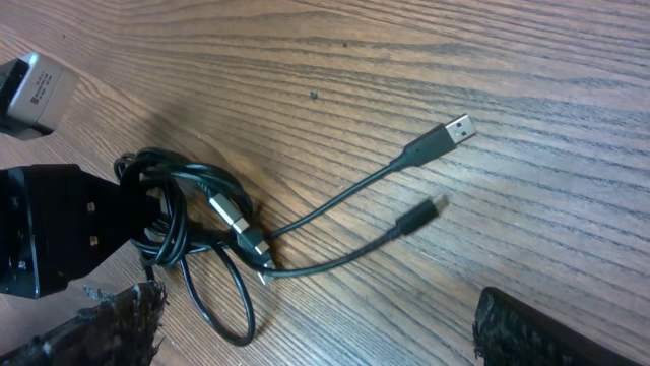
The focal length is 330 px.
Estimate the true distance between pixel (272,281) and pixel (99,142).
Roughly 24.7 centimetres
Work out how far pixel (17,53) is from the camera's viewpoint.
Roughly 43.7 centimetres
Tell me how far it is between pixel (146,52) and pixel (189,307).
Roughly 24.0 centimetres
which one closer to camera, pixel (275,337) or pixel (146,52)?
Pixel (275,337)
